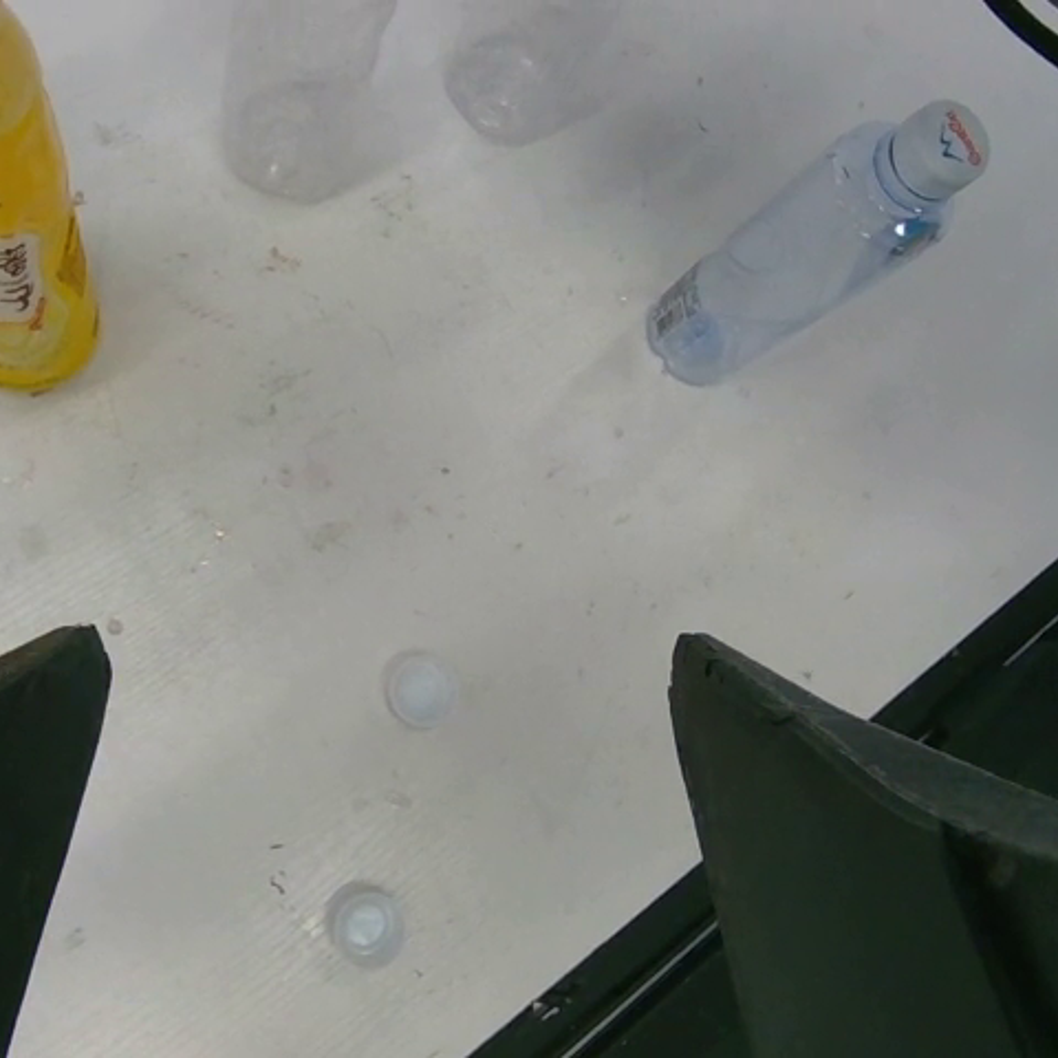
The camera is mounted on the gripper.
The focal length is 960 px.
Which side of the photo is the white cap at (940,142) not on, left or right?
left

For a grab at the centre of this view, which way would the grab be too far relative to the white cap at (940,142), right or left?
left

